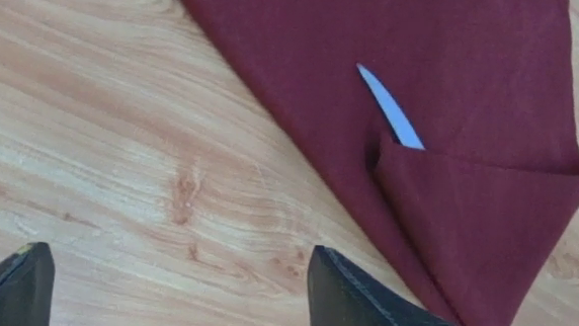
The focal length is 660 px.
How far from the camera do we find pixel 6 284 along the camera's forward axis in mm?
106

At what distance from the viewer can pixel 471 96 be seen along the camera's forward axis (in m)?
0.522

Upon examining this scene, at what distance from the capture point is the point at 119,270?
327mm

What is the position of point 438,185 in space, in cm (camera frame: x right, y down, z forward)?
(10.4, 1.7, 49.2)

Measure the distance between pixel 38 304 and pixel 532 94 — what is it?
522 mm

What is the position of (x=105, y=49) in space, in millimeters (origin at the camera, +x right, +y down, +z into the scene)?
(-94, -58, 327)

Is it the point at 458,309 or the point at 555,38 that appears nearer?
the point at 458,309

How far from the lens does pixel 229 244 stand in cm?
37.3

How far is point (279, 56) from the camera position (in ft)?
1.310

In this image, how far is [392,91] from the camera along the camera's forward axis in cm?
46.4

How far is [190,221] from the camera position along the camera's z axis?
35.7 centimetres

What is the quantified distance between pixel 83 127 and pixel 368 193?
202mm

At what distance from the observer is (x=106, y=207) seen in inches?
12.76

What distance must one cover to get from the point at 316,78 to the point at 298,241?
10.2 cm

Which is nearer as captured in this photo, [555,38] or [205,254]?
[205,254]

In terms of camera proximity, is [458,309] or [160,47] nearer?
[160,47]

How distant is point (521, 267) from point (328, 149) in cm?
23.3

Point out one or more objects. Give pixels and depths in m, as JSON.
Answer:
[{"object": "napkin", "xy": [390, 10], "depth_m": 0.467}]
